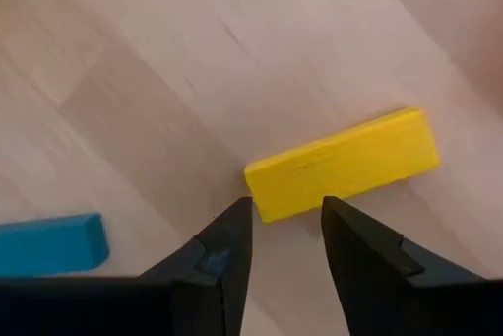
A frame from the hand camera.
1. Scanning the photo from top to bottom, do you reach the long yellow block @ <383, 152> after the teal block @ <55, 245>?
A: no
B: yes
A
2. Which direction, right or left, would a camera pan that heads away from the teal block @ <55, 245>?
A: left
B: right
B
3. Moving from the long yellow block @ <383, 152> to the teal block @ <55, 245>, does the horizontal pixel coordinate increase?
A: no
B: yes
A
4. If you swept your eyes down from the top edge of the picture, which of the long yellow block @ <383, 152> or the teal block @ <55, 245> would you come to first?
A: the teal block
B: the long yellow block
B
